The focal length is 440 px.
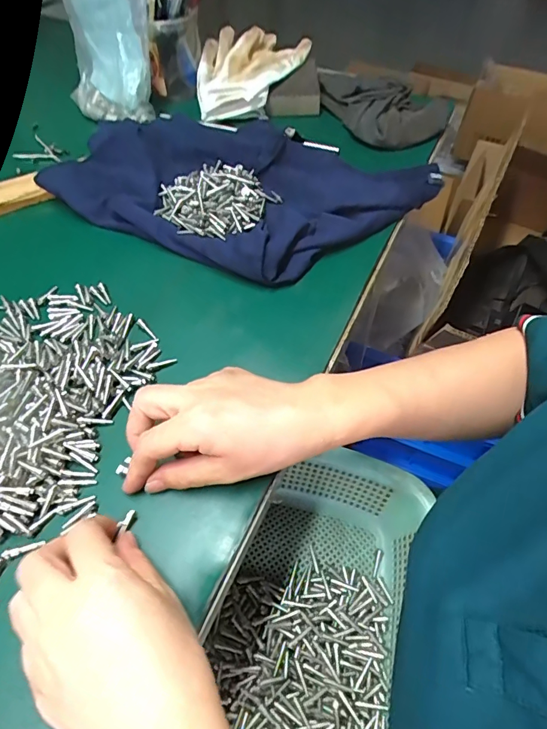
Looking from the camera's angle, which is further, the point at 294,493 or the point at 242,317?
the point at 294,493

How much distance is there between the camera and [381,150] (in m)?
0.519

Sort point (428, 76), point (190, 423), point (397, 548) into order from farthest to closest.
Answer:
point (428, 76), point (397, 548), point (190, 423)

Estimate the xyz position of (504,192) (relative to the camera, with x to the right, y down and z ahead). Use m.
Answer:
(0.360, -0.268, 0.686)

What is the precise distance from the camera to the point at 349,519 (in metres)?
0.419

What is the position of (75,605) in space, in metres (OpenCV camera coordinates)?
(-0.092, 0.113, 0.205)

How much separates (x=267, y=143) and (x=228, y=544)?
1.334 ft

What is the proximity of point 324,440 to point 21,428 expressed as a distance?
212mm

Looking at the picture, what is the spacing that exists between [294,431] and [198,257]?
216 mm

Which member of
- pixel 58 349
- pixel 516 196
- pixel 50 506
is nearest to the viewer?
pixel 50 506

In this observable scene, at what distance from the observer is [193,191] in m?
0.436

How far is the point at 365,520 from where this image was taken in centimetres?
41.6

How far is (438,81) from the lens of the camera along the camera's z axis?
6.896 feet

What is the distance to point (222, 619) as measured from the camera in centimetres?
37.0

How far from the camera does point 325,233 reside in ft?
1.367

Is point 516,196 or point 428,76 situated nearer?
point 516,196

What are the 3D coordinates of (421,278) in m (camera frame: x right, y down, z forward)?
(0.216, -0.126, 0.643)

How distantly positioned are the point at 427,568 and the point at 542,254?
2.097 feet

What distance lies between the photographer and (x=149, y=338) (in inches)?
14.54

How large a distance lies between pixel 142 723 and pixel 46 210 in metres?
0.458

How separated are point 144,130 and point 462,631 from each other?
0.515 meters

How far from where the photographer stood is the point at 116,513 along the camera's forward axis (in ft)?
0.953

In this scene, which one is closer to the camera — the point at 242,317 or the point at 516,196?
the point at 242,317
